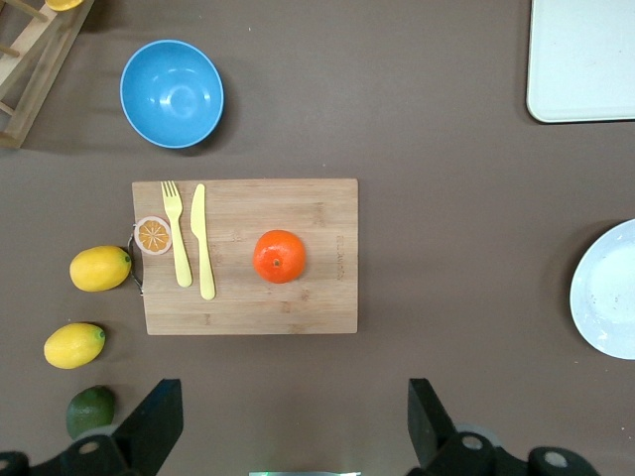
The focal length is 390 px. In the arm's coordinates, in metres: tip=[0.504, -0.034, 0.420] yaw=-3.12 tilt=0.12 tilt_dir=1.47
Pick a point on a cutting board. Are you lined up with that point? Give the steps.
Cutting board: at (316, 208)
Going straight down, the gripper lands at: (317, 225)
Error right in the image ≈ -0.001 m
Error up in the image ≈ 0.025 m
Image right, in the arm's axes = (cos(yaw), sin(yaw)) = (cos(-3.12), sin(-3.12)) = (-1.000, -0.022)
Image up, in the arm's axes = (-sin(yaw), cos(yaw)) = (0.022, -1.000)
Move = error right × image right + error up × image up = -0.001 × (-1.000, -0.022) + 0.025 × (0.022, -1.000) = (0.002, -0.025) m
Target = tip + move = (0.504, -0.034) + (0.002, -0.025) = (0.506, -0.059) m
Length of the move = √(0.002² + (-0.025)²) = 0.025 m
Lined up (within 0.02 m)? 0.025 ≥ 0.02, so no
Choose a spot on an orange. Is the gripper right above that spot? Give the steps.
Orange: at (279, 253)
Going straight down, the gripper lands at: (317, 225)
Error right in the image ≈ -0.051 m
Error up in the image ≈ -0.027 m
Image right, in the arm's axes = (cos(yaw), sin(yaw)) = (cos(-3.12), sin(-3.12)) = (-1.000, -0.022)
Image up, in the arm's axes = (-sin(yaw), cos(yaw)) = (0.022, -1.000)
Move = error right × image right + error up × image up = -0.051 × (-1.000, -0.022) + (-0.027) × (0.022, -1.000) = (0.050, 0.028) m
Target = tip + move = (0.504, -0.034) + (0.050, 0.028) = (0.554, -0.006) m
Length of the move = √(0.050² + 0.028²) = 0.057 m
Lined up (within 0.02 m)? 0.057 ≥ 0.02, so no
